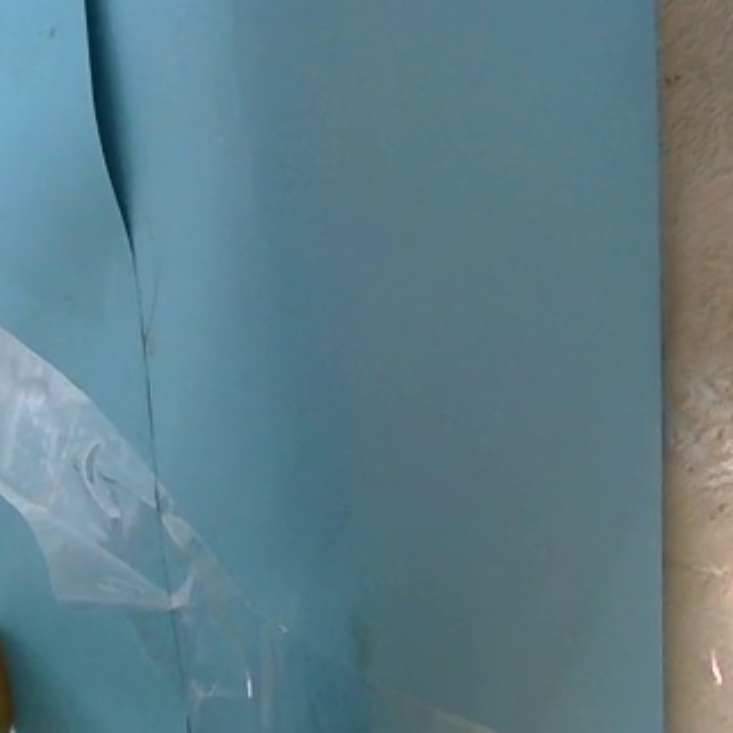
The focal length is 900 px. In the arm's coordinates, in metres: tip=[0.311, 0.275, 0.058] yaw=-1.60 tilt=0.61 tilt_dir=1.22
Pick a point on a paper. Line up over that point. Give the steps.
Paper: pixel (394, 149)
Where the gripper would land: (525, 550)
Gap right in the image: about -0.018 m
Gap up in the image: about 0.052 m
Image right, in the arm's axes = (cos(yaw), sin(yaw)) = (cos(-1.60), sin(-1.60)) = (-0.029, -1.000)
Image up, in the arm's axes = (-sin(yaw), cos(yaw)) = (1.000, -0.029)
Move = gap right * image right + gap up * image up = -0.018 * (-0.029, -1.000) + 0.052 * (1.000, -0.029) = (0.053, 0.016) m
Goal = tip + move = (0.311, 0.275) + (0.053, 0.016) = (0.364, 0.291) m
Length of the move = sqrt(0.053^2 + 0.016^2) = 0.055 m
Already lined up (within 0.02 m)? 0.055 >= 0.02, so no
